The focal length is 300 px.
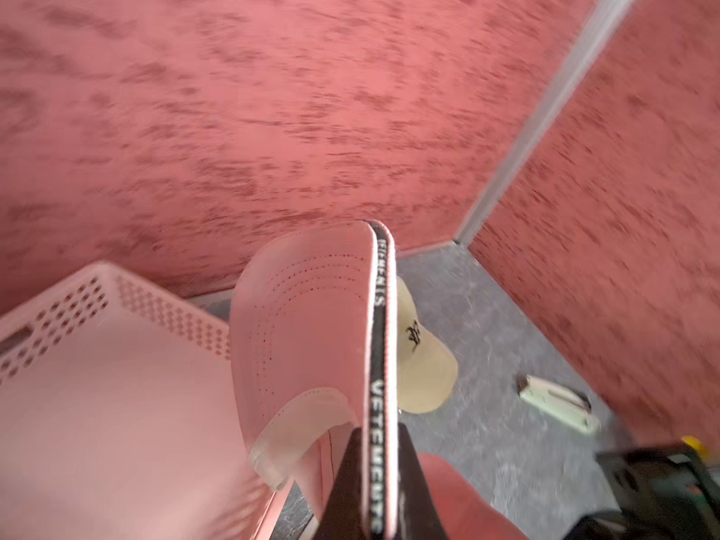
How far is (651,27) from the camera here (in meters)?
0.51

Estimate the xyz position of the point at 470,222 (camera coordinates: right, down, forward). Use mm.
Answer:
(321, -129, 857)

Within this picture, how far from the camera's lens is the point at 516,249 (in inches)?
30.64

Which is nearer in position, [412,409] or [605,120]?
[412,409]

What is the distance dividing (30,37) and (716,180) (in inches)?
34.86

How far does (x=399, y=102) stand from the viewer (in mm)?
463

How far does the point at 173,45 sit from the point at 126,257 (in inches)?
10.25

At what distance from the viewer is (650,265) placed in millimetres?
560

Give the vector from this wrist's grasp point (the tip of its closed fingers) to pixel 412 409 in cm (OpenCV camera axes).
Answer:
(8.0, 16.0, 38.9)

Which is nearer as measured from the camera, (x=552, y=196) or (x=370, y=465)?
(x=370, y=465)

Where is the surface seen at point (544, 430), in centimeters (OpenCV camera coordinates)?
(33.9, 27.5, 53.7)

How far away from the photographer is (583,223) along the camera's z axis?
642mm

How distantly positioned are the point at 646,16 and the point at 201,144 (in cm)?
77.1

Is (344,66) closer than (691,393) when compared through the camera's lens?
Yes

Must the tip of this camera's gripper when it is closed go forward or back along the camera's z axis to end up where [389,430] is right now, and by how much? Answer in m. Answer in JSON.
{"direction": "back", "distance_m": 0.026}

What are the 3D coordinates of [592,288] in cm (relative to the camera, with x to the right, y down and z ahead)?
(52.3, 3.9, 64.8)

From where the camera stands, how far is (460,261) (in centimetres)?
80.5

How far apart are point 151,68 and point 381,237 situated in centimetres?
32.3

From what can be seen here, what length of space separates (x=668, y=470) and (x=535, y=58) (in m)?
0.65

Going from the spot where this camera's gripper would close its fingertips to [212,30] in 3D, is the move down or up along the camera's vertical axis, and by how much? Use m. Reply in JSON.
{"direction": "up", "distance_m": 0.265}

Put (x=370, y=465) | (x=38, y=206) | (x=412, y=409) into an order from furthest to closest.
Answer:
1. (x=412, y=409)
2. (x=38, y=206)
3. (x=370, y=465)

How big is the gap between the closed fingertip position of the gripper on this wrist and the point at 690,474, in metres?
0.15

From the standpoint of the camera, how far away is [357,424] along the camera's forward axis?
5.27 inches

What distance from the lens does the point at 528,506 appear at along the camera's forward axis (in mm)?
442

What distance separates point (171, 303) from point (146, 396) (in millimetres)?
109

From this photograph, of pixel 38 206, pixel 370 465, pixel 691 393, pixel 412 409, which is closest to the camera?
pixel 370 465

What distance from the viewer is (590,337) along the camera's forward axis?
66.8cm
